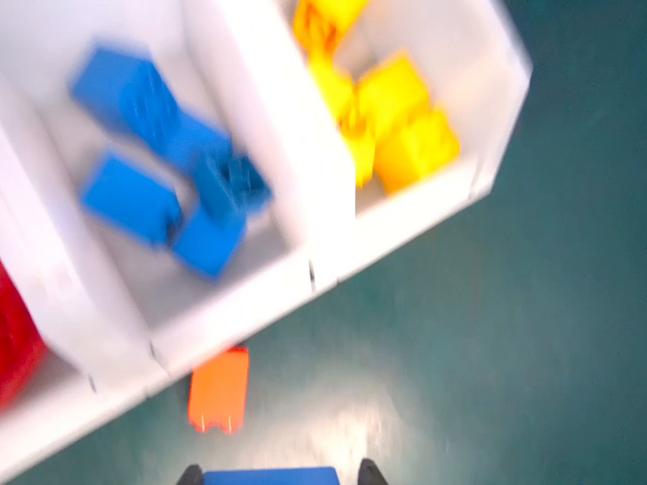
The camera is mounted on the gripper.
**Question:** If the photo were read like a map with north at the top, which of the blue brick at <119, 87> or the blue lego at <129, 199> would be further north?
**Answer:** The blue brick.

**Question:** With x increasing rightward, is the step dx from the blue brick at <119, 87> to the image centre positive?
**Answer:** Yes.

